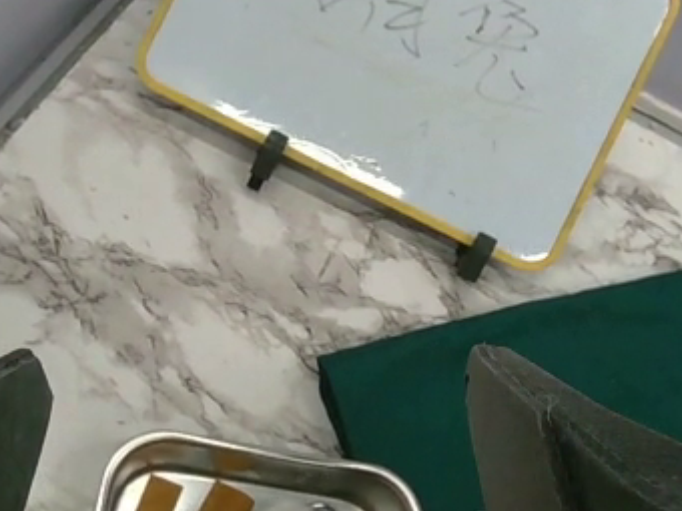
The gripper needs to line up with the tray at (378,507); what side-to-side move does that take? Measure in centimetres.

5.3 cm to the right.

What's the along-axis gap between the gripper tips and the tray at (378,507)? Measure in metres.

0.089 m more.

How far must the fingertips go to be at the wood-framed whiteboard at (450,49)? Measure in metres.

Around 0.400 m to the wood-framed whiteboard at (450,49).

